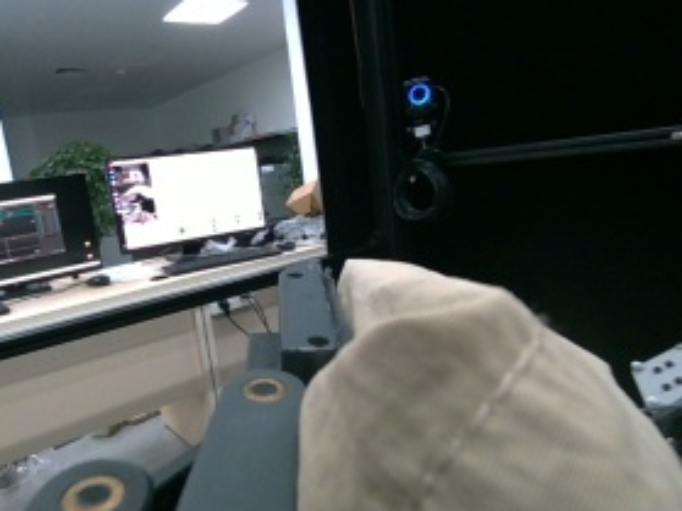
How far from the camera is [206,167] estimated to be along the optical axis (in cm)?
200.8

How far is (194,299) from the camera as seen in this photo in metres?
1.243

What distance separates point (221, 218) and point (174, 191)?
0.213 metres

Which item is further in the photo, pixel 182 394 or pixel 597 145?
pixel 182 394

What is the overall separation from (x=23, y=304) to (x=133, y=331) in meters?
0.353

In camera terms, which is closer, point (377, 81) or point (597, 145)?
point (597, 145)

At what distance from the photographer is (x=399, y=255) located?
1571 mm

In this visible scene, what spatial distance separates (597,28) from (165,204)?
144.1cm

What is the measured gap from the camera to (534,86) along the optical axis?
50.11 inches

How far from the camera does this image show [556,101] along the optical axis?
1246mm

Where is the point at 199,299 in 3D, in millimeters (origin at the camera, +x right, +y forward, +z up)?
(-342, 1249, -106)

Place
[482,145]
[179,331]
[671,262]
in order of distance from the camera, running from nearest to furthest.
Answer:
[671,262] → [482,145] → [179,331]

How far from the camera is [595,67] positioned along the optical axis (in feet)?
3.854

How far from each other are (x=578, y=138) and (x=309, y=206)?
4.195 ft

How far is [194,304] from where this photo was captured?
1230mm

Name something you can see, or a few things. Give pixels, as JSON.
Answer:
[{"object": "cloth", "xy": [485, 426]}]

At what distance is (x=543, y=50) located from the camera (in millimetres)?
1239

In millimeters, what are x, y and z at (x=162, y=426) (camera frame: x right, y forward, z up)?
(-739, 2115, -708)
